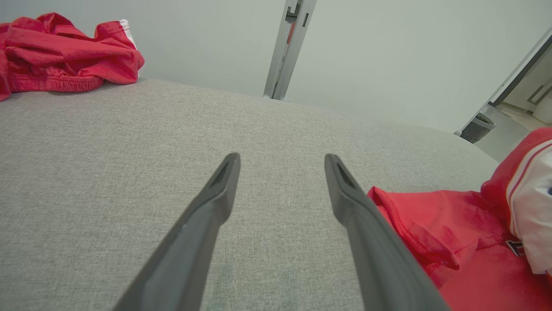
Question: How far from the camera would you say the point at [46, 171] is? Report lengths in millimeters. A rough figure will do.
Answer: 170 mm

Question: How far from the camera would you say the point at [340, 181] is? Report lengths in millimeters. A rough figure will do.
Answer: 87 mm

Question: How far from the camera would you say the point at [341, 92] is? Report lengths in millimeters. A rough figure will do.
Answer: 749 mm

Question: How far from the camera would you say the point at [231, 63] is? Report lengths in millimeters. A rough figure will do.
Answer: 616 mm

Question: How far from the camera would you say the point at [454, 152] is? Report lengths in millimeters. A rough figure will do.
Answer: 442 mm

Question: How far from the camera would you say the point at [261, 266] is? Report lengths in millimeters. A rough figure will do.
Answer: 163 mm

